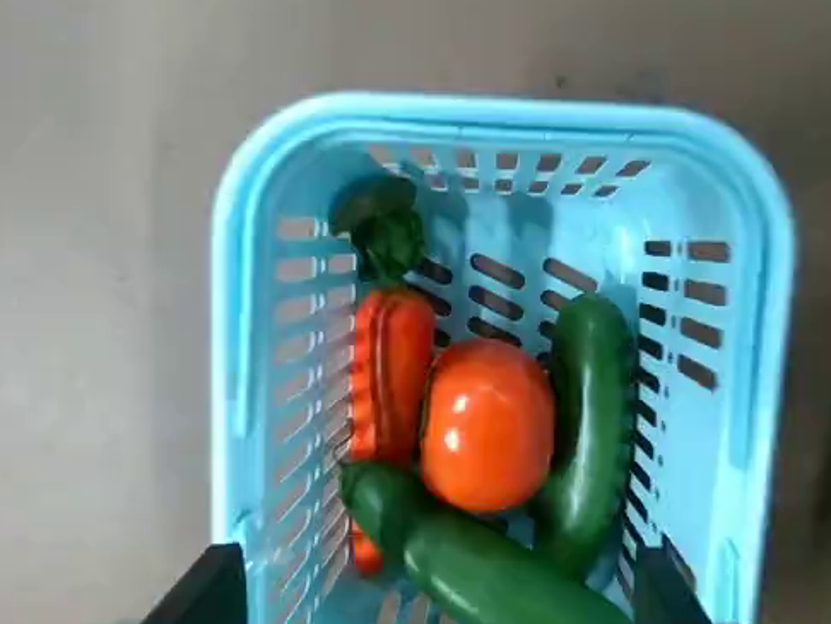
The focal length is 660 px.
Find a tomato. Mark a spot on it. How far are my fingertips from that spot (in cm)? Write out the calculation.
Where the fingertips would meet: pixel (444, 552), depth ≈ 15.6 cm
Tomato: pixel (488, 438), depth ≈ 31.4 cm
Ahead = object depth - fingertip depth = 31.4 - 15.6 = 15.8 cm
Right of the fingertips ≈ 1.2 cm
Down from the fingertips ≈ 0.1 cm
Distance = sqrt(ahead^2 + right^2 + down^2) = sqrt(15.8^2 + 1.2^2 + 0.1^2) = 15.8 cm
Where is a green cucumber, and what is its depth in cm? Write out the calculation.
Location: (503, 592)
Edge pixels: (454, 618), (507, 536)
Size in pixels = sqrt((507 - 454)^2 + (618 - 536)^2) = 98 px
Actual size ≈ 4.6 cm
Distance = focal length * actual size / size in pixels = 660 * 4.6 / 98 = 31.0 cm
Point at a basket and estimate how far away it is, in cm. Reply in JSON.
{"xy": [652, 207], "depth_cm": 30.4}
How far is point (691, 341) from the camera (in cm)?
27.6
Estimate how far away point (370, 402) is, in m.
0.350
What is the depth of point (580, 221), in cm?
37.1
